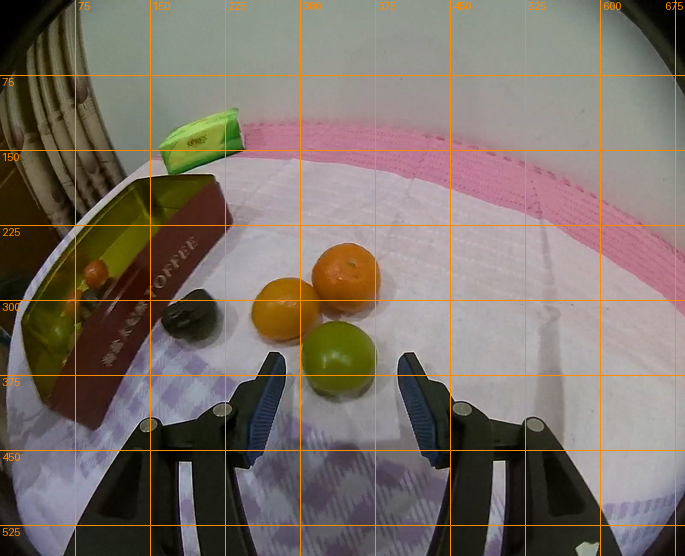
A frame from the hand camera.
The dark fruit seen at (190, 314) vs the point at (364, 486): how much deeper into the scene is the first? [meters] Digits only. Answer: 0.035
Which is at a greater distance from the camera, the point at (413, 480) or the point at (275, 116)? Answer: point at (275, 116)
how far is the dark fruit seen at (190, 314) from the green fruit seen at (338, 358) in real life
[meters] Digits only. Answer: 0.090
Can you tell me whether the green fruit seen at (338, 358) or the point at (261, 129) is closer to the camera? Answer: green fruit seen at (338, 358)
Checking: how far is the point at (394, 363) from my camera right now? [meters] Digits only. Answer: 0.139
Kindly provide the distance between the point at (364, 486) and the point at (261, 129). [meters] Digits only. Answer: 0.519
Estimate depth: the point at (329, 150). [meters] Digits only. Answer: 0.309
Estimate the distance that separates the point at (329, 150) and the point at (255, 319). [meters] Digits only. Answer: 0.263
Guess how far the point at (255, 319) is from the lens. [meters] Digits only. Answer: 0.137
